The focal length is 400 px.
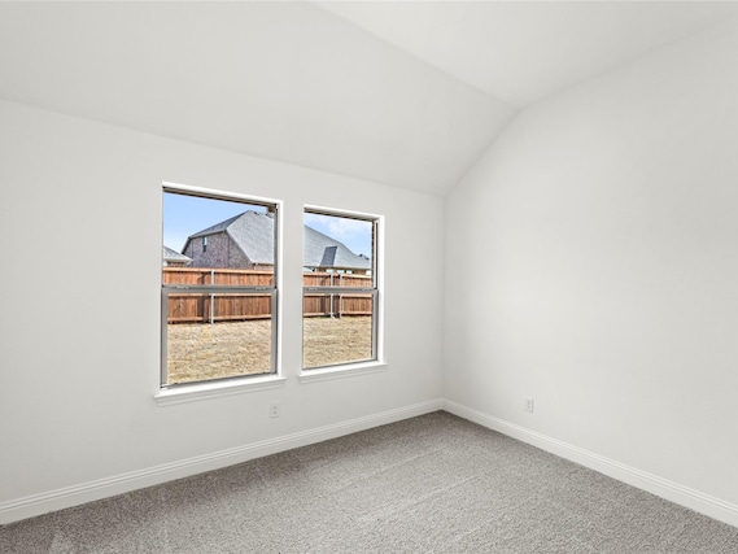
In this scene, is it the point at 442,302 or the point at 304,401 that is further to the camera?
the point at 442,302

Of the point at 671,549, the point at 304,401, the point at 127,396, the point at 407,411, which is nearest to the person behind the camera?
the point at 671,549

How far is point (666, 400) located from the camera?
2487 mm

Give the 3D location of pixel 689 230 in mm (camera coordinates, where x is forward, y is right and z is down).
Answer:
(2398, 1939, -282)

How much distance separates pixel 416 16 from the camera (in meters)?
2.28

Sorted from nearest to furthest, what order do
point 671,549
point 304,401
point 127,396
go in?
1. point 671,549
2. point 127,396
3. point 304,401

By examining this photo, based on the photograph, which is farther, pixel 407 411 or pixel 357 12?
pixel 407 411

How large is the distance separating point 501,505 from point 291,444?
158 centimetres

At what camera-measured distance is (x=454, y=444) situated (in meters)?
3.23

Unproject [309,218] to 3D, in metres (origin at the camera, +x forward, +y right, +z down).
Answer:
(3.38, -0.51, -0.49)

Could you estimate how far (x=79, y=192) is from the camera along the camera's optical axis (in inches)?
91.7

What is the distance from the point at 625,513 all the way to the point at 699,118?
236 cm

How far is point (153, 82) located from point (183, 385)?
6.32 ft

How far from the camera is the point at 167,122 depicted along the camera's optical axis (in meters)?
2.52

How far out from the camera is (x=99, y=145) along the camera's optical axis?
2.38 m

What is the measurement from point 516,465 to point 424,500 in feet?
2.84

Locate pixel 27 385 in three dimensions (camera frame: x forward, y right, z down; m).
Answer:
(2.20, -1.87, 0.60)

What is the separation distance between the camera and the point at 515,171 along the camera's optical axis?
3.43 metres

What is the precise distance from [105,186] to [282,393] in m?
1.84

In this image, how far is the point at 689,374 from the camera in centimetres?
239

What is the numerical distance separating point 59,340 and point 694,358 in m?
3.71

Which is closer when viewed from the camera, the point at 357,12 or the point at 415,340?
the point at 357,12

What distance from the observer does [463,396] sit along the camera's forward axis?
3881mm
